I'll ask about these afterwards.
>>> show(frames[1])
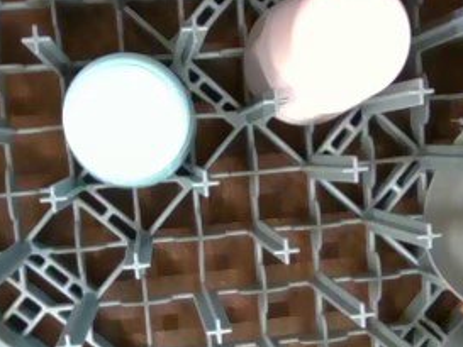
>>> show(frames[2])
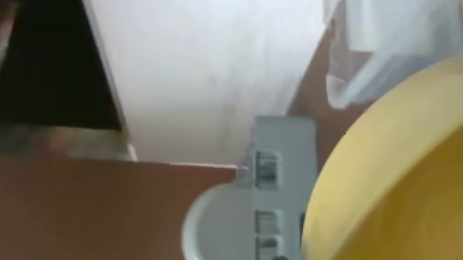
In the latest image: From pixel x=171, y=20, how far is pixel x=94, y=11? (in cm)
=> 11.4 centimeters.
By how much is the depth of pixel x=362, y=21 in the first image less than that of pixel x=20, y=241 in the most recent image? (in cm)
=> 100.2 centimeters.
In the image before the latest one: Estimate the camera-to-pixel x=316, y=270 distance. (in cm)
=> 36.3 centimeters.
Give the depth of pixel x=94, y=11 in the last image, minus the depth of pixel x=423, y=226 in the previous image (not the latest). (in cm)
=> 41.7 centimeters.
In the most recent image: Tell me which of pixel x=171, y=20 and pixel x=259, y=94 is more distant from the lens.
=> Pixel x=259, y=94.
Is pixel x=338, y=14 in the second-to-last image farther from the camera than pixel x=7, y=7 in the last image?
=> No.
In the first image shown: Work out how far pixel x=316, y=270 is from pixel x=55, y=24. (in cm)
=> 22.5 centimeters.
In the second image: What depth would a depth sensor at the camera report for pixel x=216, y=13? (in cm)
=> 69.3 centimeters.
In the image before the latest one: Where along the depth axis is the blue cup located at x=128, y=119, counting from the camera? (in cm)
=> 24.7 centimeters.
